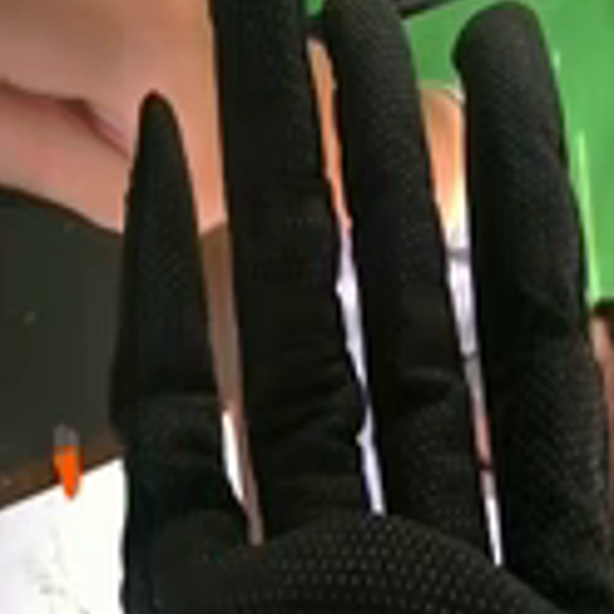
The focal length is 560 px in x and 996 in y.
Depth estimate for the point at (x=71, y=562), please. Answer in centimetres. 24.0 centimetres
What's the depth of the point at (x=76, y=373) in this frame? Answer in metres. 0.259 metres
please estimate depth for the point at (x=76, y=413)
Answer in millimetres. 256 millimetres
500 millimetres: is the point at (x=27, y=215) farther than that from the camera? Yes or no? No
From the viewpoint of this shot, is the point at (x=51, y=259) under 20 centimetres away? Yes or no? No
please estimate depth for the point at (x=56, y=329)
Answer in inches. 9.9 inches
